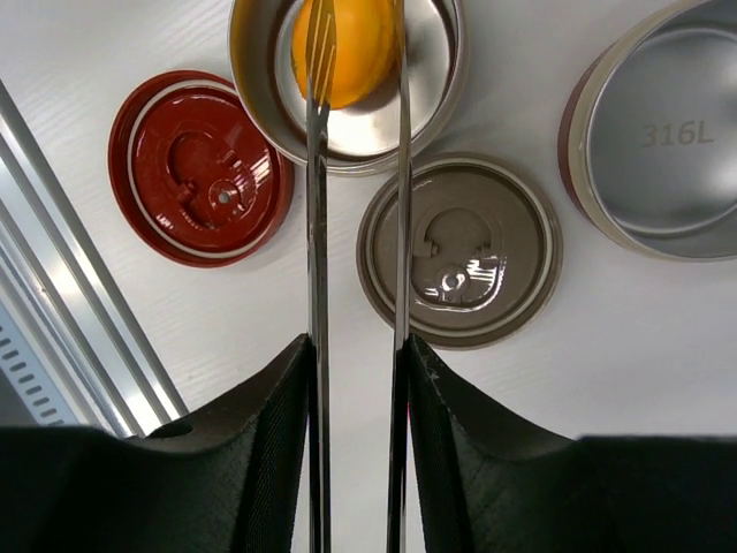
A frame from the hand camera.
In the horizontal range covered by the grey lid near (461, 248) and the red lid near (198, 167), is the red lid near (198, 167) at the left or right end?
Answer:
left
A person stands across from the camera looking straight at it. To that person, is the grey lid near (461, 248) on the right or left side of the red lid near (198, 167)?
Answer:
left
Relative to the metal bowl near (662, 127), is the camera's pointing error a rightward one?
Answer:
no
